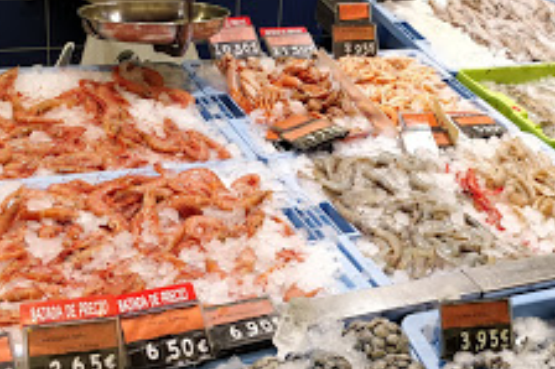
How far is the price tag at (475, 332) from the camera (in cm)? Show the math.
Edges: (440, 327), (512, 327)
Actual span ≈ 14.9 cm
Span in the image = 512 − 440 = 72 px
Focal length ≈ 990 px
Distance from the camera = focal length × actual span ÷ span in the image = 990 × 14.9 ÷ 72 = 204.9 cm
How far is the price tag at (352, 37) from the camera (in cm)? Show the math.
Edges: (331, 40), (378, 40)
Actual span ≈ 18.2 cm
Span in the image = 378 − 331 = 47 px
Distance from the camera = focal length × actual span ÷ span in the image = 990 × 18.2 ÷ 47 = 383.4 cm
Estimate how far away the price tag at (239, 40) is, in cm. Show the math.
Edges: (209, 42), (260, 42)
Actual span ≈ 18.3 cm
Span in the image = 260 − 209 = 51 px
Distance from the camera = focal length × actual span ÷ span in the image = 990 × 18.3 ÷ 51 = 355.2 cm
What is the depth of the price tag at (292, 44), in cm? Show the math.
Edges: (263, 42), (314, 42)
Actual span ≈ 18.6 cm
Span in the image = 314 − 263 = 51 px
Distance from the camera = focal length × actual span ÷ span in the image = 990 × 18.6 ÷ 51 = 361.1 cm
